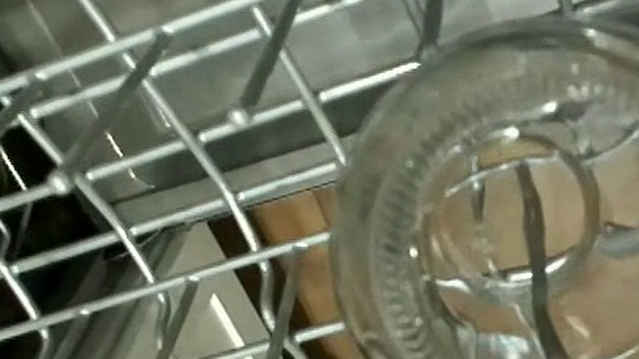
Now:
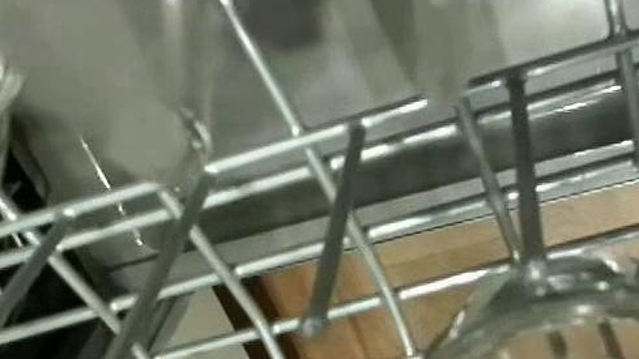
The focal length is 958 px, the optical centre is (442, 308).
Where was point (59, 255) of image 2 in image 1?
[34, 122]
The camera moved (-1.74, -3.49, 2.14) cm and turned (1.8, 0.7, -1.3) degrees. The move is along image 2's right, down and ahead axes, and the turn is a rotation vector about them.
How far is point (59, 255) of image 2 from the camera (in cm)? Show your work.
Same point in image 1: (34, 122)
Lens distortion: small
With the camera's turn undone = (34, 122) rotated by (-1.8, -0.7, 1.3) degrees = (26, 143)
Parallax in y = 143 - 255 = -112 px
Pixels from centre = 143 - 308 = -165 px
Depth = (focal length × move down - pixels from centre × move ahead) / parallax = (958 × (-3.49) - (-165) × 2.14) / (-112) = (-3343.42 - (-353.1)) / (-112) = -2990.32 / (-112) = 26.7 cm
